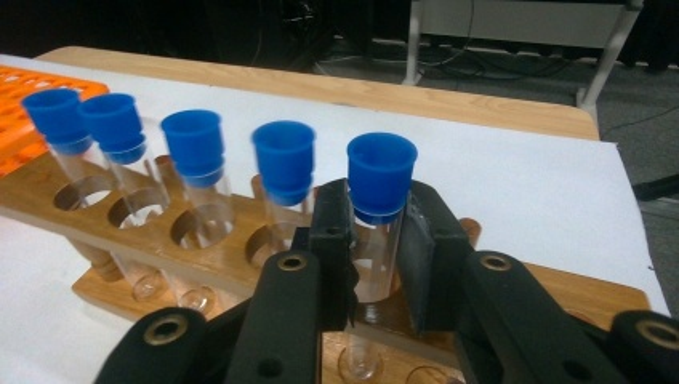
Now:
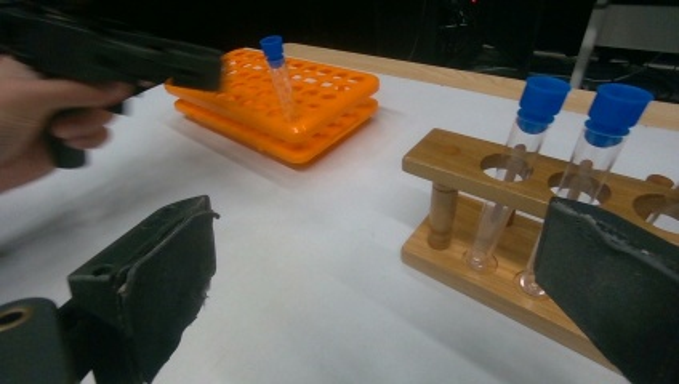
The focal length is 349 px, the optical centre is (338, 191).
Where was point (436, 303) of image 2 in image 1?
[105, 344]
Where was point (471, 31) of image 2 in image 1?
[319, 23]
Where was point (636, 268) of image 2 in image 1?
on the gripper
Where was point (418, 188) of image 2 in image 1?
hidden
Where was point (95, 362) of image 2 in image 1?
on the gripper
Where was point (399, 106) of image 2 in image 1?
[156, 113]
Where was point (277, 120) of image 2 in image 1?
out of view
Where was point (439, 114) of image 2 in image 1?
hidden
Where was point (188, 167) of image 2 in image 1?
out of view
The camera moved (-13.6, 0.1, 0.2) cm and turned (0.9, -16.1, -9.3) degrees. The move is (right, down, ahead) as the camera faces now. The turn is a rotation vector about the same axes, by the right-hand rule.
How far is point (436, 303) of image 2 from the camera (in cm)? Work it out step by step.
Same point in image 1: (105, 344)
Lens distortion: small
Without the rotation = (105, 344) rotated by (-0.9, 16.1, 9.3) degrees = (208, 302)
Disparity in x = 208 − 436 = -228 px
Pixels from centre = 208 − 338 = -130 px
Depth = (focal length × move right − pixels from centre × move ahead) ÷ disparity = (349 × (-13.6) − (-130) × 0.2) ÷ (-228) = (-4746.4 − (-26)) ÷ (-228) = -4720.4 ÷ (-228) = 20.7 cm
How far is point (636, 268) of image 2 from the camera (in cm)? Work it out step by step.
Same point in image 1: it moves with the camera, so can't triangulate
Depth by eye ≈ 6.1 cm
